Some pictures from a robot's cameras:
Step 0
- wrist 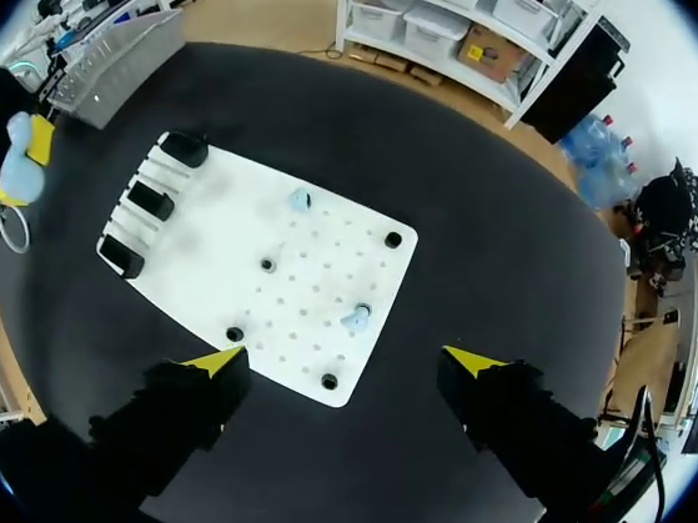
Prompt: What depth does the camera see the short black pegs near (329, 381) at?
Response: approx. 18.0 cm

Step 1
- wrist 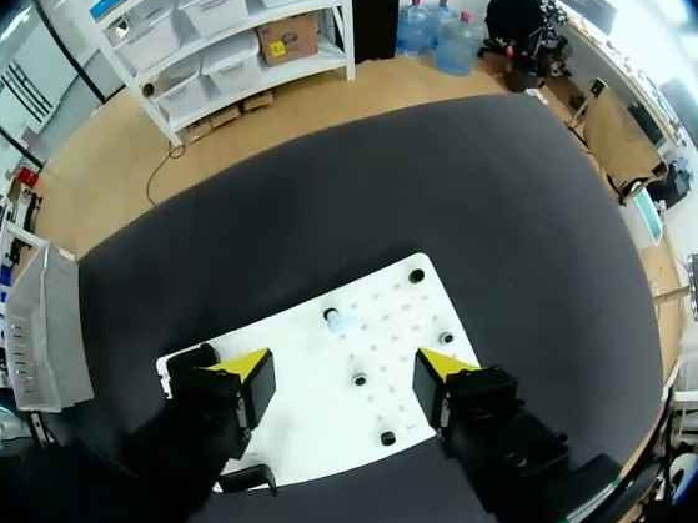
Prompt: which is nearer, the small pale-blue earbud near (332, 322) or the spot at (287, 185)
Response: the small pale-blue earbud near (332, 322)

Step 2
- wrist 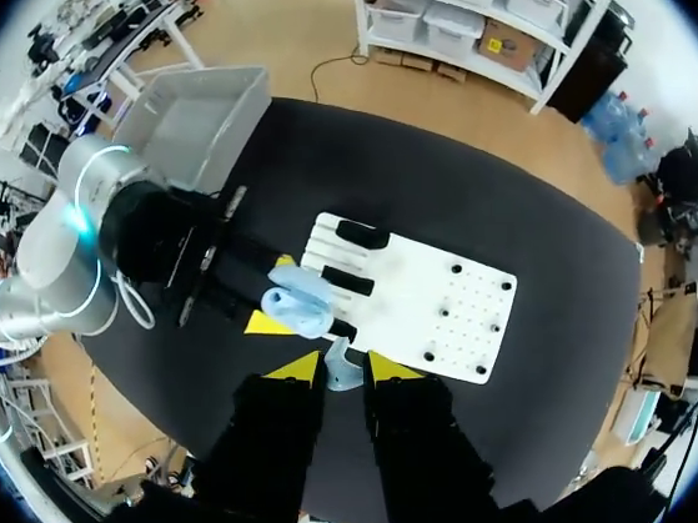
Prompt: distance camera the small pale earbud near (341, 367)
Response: approx. 10.2 cm

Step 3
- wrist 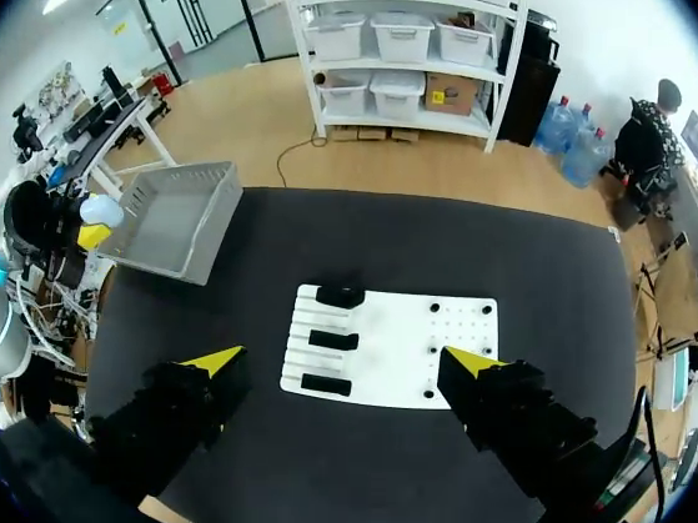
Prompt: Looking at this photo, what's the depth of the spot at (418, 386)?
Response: approx. 30.8 cm

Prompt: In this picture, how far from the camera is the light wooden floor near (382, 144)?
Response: approx. 158.8 cm

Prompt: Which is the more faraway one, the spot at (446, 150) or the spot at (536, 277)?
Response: the spot at (446, 150)

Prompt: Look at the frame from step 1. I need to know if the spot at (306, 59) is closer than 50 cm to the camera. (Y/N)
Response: N

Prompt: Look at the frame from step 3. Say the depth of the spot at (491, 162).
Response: approx. 143.8 cm

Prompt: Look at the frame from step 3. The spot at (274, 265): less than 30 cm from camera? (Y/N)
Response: N

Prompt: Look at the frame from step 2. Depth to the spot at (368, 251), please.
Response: approx. 34.4 cm

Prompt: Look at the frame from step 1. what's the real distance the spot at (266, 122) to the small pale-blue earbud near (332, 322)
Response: approx. 140.0 cm

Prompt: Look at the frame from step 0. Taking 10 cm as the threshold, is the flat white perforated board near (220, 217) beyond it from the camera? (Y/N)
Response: Y

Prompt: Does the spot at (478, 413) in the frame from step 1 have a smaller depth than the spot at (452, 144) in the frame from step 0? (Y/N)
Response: Y

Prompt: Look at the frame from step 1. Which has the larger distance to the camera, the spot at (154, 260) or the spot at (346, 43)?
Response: the spot at (346, 43)

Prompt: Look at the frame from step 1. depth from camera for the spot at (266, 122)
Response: approx. 125.8 cm

